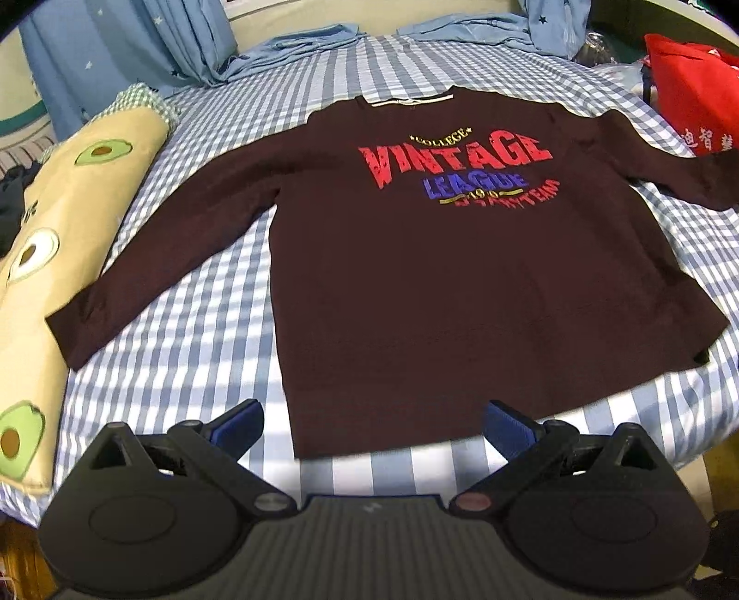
Input: Please tell me whether pixel (132, 313) or the dark maroon sweatshirt at (415, 286) is farther from the camera.
Output: The more distant is pixel (132, 313).
Input: What's the camera depth reading for the blue-and-white checked sheet at (194, 333)?
Output: Depth: 0.355 m.
Input: Does pixel (481, 366) sit beyond the 0.2 m mark from the camera? (yes/no)
Output: Yes
Input: In this picture, how far from the camera is pixel (446, 453)?
Output: About 0.252 m.
Input: How far off is pixel (380, 133) from whoever took this picture?
Output: Roughly 0.496 m from the viewpoint.
Input: Guess how far pixel (353, 455) is from the lens.
Output: I'd say 0.261 m.
Input: Find the distance between pixel (330, 391) and the camera.
Output: 0.279 m, roughly.
